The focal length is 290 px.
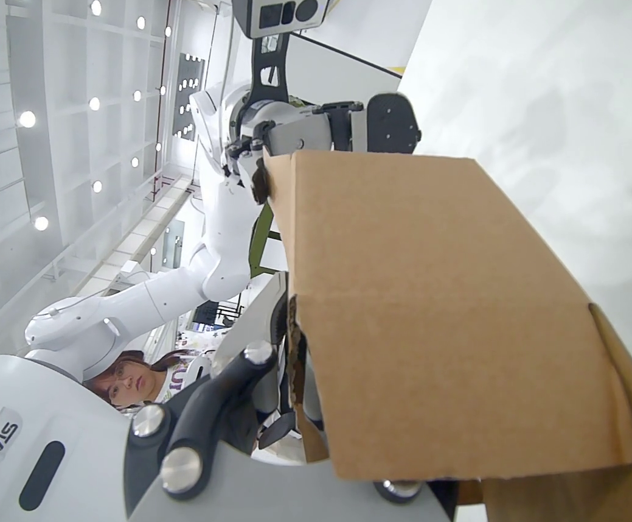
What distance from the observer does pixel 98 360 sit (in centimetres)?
47.4

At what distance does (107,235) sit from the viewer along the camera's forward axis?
5.517 m

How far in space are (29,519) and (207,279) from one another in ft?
1.217

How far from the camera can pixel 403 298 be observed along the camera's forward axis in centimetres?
7.4

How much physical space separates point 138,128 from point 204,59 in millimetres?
1986

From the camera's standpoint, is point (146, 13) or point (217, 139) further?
point (146, 13)

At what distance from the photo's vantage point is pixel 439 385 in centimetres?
6.3

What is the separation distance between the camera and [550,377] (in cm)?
6.5

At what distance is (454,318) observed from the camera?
2.84 inches

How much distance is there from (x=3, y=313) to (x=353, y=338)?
5.744m

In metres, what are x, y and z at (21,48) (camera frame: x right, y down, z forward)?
(-3.892, -2.824, 3.296)

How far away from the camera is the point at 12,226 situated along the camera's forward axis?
12.176 feet

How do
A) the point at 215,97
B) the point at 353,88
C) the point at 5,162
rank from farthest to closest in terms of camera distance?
the point at 5,162, the point at 353,88, the point at 215,97

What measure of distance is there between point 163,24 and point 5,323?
20.136ft

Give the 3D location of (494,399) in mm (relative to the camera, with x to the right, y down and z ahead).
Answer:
(40, 31, 62)

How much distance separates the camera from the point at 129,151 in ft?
18.550

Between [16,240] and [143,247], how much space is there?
212.9 cm

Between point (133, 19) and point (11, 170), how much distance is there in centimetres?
340.1

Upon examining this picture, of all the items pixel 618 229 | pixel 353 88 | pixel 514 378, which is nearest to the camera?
pixel 514 378

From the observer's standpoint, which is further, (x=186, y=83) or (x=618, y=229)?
(x=186, y=83)

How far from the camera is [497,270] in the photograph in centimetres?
8.2

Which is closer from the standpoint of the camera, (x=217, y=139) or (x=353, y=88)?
(x=217, y=139)

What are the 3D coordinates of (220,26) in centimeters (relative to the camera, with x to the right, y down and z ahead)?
(-187.7, -462.0, 543.6)
